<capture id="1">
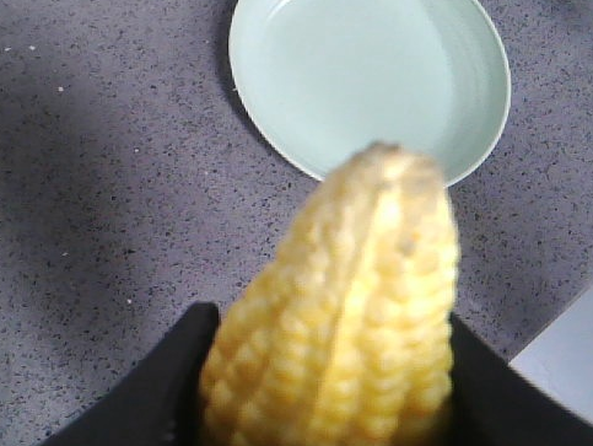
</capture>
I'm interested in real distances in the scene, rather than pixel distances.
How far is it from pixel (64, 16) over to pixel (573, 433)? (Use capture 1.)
40.4 centimetres

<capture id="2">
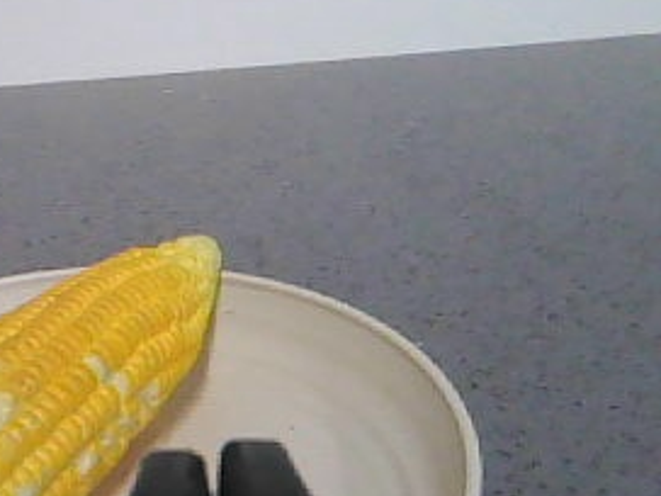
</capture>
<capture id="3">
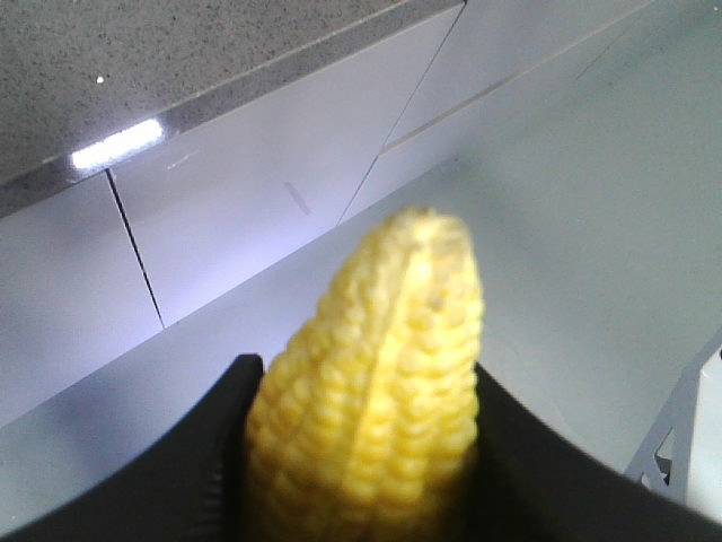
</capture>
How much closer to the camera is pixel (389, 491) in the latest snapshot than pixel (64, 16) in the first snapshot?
30.9 centimetres

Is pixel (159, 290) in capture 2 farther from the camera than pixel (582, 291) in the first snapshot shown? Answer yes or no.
No

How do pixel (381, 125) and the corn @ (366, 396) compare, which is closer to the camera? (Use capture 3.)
The corn @ (366, 396)

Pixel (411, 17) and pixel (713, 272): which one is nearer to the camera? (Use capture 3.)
Pixel (411, 17)

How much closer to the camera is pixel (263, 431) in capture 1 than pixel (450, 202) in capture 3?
136.7 centimetres

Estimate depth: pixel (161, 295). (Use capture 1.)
36.0 centimetres

